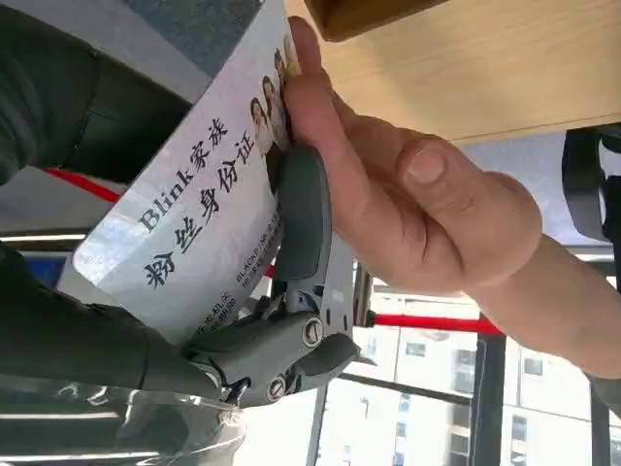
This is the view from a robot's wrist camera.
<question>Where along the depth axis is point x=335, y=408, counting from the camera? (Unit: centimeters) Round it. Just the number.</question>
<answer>383</answer>
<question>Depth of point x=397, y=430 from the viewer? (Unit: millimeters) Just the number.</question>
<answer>3480</answer>
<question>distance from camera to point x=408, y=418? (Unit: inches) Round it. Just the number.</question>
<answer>136</answer>
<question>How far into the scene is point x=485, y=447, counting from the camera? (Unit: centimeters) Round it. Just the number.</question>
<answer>294</answer>
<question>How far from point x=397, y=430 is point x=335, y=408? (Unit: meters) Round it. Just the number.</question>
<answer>0.60</answer>
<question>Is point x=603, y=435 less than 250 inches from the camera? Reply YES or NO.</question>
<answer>YES</answer>
